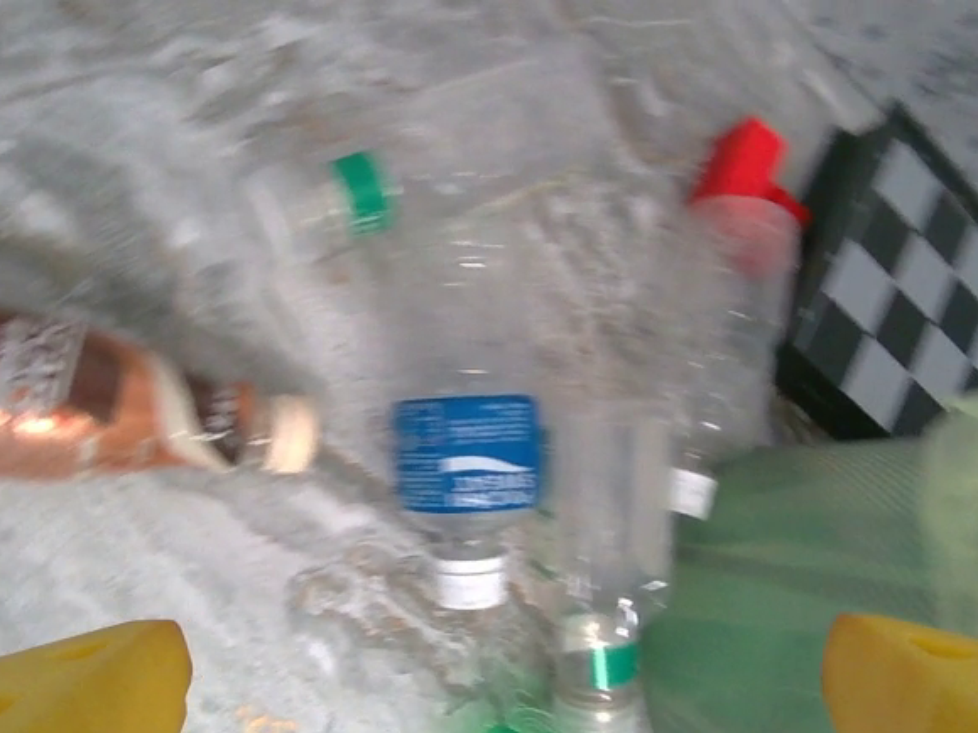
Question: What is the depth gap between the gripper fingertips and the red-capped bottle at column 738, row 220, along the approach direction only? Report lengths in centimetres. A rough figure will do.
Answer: about 28 centimeters

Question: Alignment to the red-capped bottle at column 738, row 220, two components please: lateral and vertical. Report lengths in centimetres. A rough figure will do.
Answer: right: 12 centimeters, up: 1 centimeter

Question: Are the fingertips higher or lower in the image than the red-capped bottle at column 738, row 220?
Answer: lower

